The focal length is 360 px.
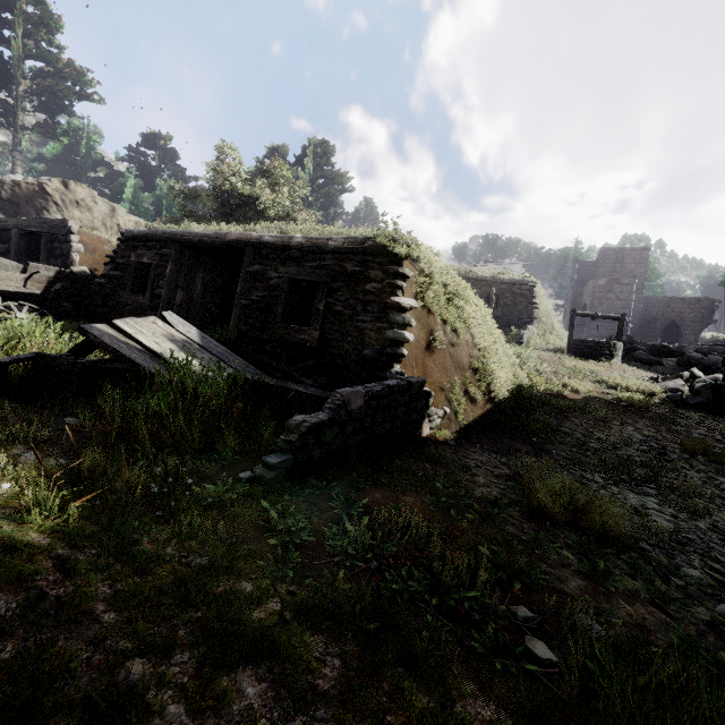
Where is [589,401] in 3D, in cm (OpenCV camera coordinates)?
(598, 103, 954)

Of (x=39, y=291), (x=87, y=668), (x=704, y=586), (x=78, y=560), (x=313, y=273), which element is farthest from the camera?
(x=39, y=291)

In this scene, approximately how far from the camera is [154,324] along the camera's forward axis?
17.5ft

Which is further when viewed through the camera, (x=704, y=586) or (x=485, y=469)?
(x=485, y=469)

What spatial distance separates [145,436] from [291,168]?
3425cm

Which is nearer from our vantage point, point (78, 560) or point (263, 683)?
point (263, 683)

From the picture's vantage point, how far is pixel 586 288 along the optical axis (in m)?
34.4

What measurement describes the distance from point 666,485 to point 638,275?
38.3 meters

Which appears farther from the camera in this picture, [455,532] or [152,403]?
[152,403]

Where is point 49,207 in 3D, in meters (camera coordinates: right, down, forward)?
(-14.43, -7.12, 16.70)

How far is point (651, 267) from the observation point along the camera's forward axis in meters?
42.0

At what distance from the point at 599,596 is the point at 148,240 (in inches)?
432

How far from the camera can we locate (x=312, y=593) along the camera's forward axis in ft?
6.57

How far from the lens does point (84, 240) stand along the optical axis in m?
10.8

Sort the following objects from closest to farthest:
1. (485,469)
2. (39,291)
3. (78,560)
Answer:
(78,560) → (485,469) → (39,291)

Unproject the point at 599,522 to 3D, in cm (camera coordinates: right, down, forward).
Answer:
(218, 147, 333)

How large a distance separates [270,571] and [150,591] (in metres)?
0.61

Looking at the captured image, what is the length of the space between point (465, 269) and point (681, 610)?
727 inches

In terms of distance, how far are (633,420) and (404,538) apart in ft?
28.2

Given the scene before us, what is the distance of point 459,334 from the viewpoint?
23.7 feet

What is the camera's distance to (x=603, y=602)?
2498mm

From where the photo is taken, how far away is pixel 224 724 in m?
1.23

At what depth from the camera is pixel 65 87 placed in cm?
2759
